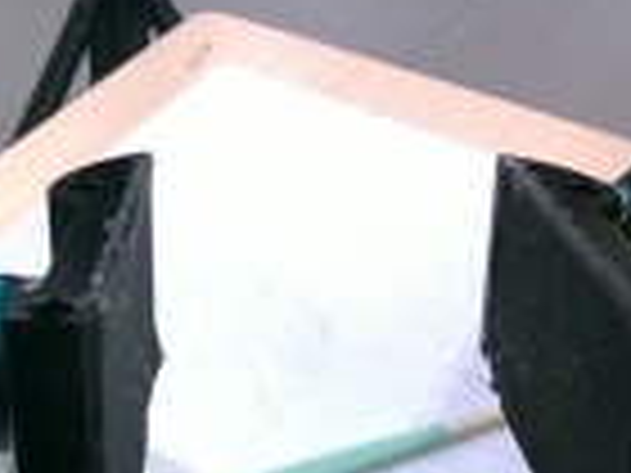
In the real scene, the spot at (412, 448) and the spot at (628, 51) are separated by 1.8 metres, point to point.
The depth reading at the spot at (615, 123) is 1.9 metres.
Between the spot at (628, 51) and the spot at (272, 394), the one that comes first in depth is the spot at (272, 394).
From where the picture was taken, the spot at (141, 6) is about 1.5 metres away.
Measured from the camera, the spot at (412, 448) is 0.5 metres away.
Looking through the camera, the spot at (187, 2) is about 2.1 metres away.
